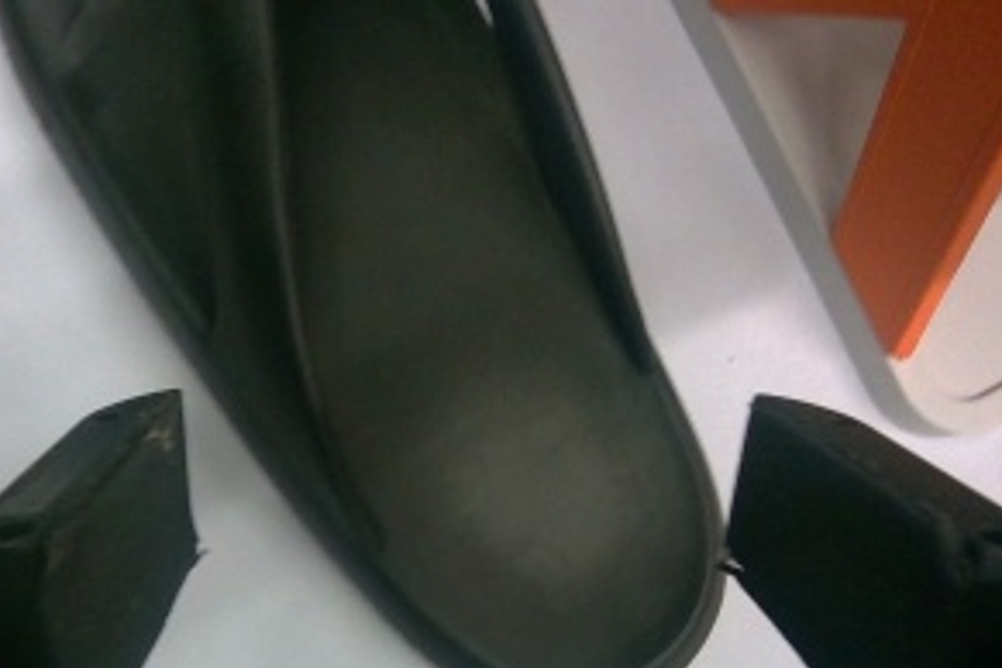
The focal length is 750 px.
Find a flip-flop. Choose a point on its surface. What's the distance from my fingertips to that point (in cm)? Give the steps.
Where the fingertips would meet: pixel (456, 463), depth ≈ 11.4 cm
Flip-flop: pixel (325, 149), depth ≈ 18.3 cm
Ahead = object depth − fingertip depth = 18.3 − 11.4 = 6.9 cm
Right of the fingertips ≈ -2.6 cm
Down from the fingertips ≈ -7.2 cm
Total distance = √(ahead² + right² + down²) = √(6.9² + (-2.6)² + (-7.2)²) = 10.3 cm
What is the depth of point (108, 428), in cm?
8.9
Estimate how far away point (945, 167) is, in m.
0.16
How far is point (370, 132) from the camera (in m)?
0.18
